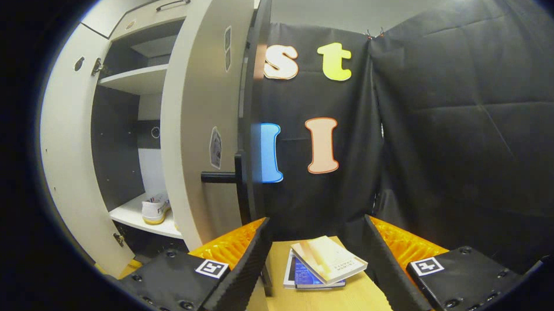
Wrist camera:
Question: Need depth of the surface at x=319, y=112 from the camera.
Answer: Roughly 0.903 meters from the viewpoint.

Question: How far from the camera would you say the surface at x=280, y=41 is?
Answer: I'd say 0.889 meters.

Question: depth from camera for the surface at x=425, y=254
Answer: Approximately 0.065 meters.

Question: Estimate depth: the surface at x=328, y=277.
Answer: It's about 0.435 meters away.

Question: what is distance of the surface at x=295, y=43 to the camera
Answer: Somewhere near 0.904 meters.

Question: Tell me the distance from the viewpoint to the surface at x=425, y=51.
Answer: About 0.490 meters.

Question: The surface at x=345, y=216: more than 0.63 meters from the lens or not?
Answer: yes

